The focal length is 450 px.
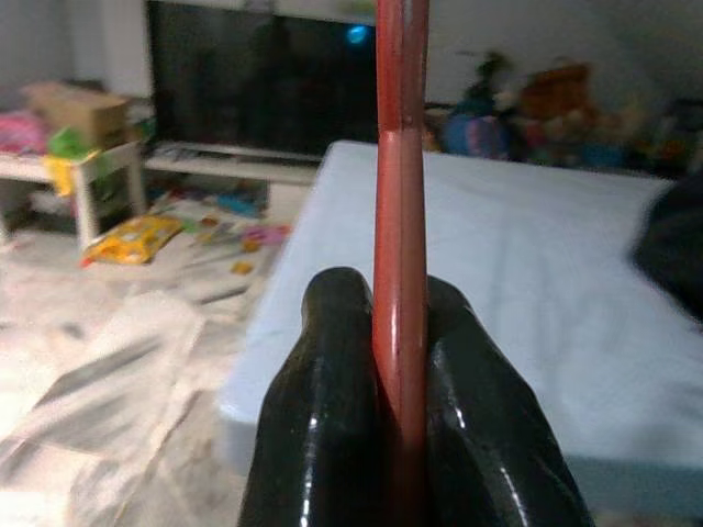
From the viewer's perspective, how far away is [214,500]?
0.953m

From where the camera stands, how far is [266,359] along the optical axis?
0.288 meters

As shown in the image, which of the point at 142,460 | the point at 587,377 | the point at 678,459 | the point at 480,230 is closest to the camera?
the point at 678,459

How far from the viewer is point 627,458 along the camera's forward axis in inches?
9.49

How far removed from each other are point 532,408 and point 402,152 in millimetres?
47

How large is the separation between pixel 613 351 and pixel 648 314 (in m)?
0.088

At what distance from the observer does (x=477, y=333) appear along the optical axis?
0.224 feet

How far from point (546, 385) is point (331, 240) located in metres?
0.261

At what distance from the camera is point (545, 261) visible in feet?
1.564

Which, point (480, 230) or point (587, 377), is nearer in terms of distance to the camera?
point (587, 377)

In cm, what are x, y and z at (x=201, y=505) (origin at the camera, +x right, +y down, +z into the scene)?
(-32.2, 51.3, 93.7)

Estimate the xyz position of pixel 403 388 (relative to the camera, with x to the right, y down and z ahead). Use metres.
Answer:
(0.007, 0.018, 0.064)

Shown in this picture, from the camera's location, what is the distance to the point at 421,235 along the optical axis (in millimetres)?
74

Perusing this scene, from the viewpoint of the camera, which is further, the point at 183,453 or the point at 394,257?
the point at 183,453

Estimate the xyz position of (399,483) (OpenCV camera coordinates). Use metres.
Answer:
(0.006, 0.030, 0.061)

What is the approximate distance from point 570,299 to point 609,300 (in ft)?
0.126

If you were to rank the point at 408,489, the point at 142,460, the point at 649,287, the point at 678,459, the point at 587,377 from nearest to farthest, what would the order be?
the point at 408,489, the point at 678,459, the point at 587,377, the point at 649,287, the point at 142,460

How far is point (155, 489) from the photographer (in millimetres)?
961

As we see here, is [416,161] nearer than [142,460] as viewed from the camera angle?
Yes

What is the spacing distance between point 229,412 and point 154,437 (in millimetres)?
999

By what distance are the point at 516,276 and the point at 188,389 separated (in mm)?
1070

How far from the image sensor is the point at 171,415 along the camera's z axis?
1149mm

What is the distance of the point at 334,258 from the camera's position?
435mm
